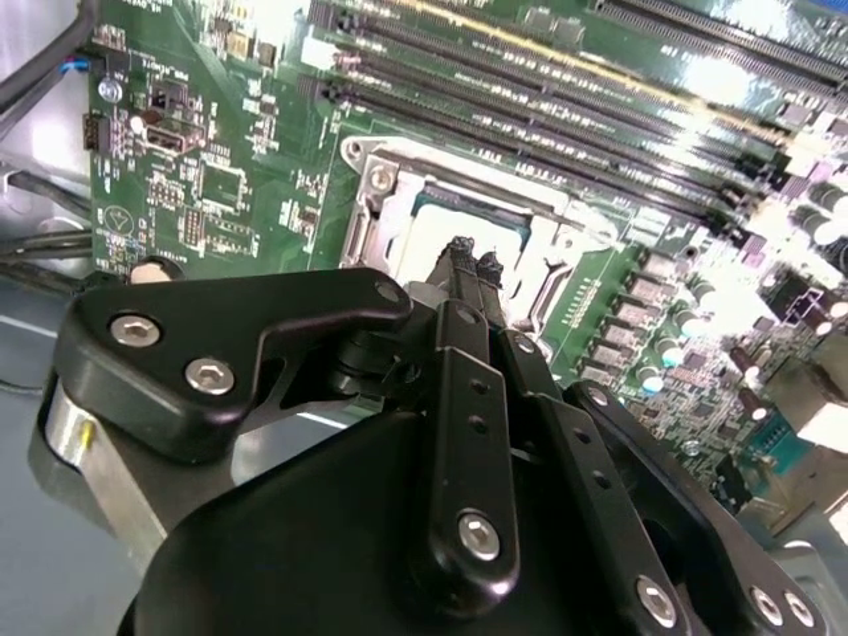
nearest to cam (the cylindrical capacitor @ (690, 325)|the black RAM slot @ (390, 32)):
the black RAM slot
